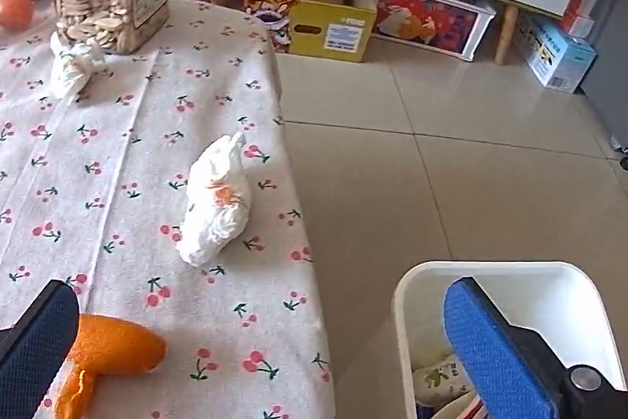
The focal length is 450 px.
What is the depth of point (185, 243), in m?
0.239
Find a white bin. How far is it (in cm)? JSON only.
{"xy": [505, 290], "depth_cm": 35.1}
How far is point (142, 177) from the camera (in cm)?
28.4
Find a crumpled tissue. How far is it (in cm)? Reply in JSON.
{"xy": [215, 205], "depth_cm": 25.2}
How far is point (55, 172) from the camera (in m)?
0.277
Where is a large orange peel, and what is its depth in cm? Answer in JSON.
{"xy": [110, 353], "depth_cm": 18.5}
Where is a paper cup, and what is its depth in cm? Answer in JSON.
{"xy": [438, 374], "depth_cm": 42.4}
